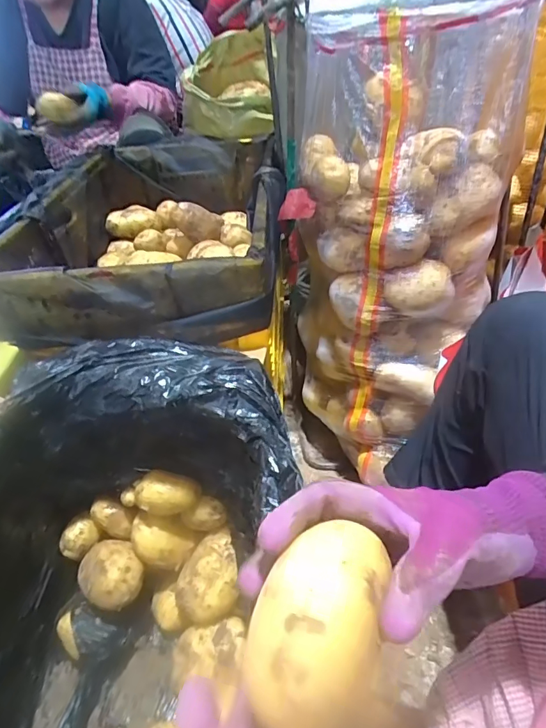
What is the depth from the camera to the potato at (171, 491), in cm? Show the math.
Edges: (134, 494), (201, 494)
Real span parallel to the image plane ≈ 8.5 cm
Span in the image = 201 - 134 = 67 px
Focal length ≈ 450 px
Depth = focal length * real span / span in the image = 450 * 8.5 / 67 = 57.1 cm
